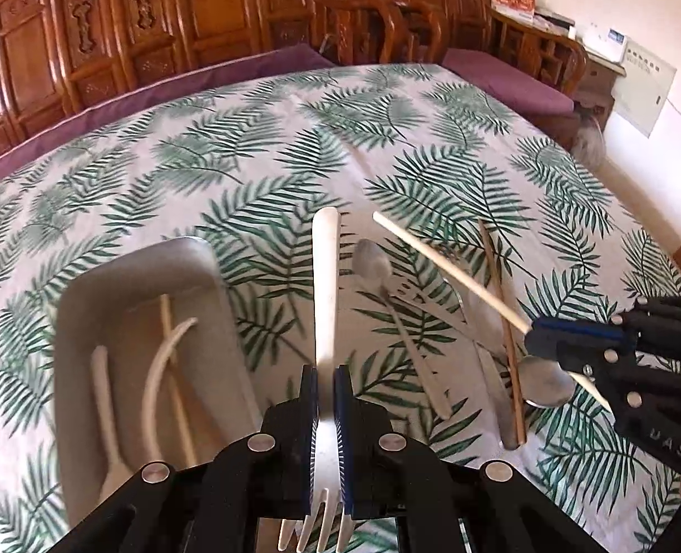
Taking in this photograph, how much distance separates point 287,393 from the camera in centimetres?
20.5

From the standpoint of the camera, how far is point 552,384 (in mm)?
198

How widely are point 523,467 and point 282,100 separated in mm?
528

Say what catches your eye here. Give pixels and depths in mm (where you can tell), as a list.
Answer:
- cream plastic fork [327,290]
- pale chopstick [444,262]
- grey tray [193,257]: 219 mm

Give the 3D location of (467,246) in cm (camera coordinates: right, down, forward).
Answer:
(11.3, -2.7, 28.8)

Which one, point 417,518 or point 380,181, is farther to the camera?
point 380,181

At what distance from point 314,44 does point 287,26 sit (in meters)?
0.119

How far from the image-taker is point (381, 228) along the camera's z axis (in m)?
0.296

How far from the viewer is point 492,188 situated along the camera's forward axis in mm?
345

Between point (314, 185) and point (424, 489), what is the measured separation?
12.02 inches

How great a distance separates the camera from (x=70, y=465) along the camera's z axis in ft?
0.398

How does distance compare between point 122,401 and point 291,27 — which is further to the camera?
point 291,27

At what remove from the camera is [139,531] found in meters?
0.043

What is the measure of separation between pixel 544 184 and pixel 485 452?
1.094 feet

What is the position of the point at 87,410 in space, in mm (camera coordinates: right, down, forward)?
(-164, 85, 164)

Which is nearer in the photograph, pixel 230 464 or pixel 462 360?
pixel 230 464

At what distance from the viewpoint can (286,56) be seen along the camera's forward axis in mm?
936

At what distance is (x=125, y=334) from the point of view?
8.60 inches
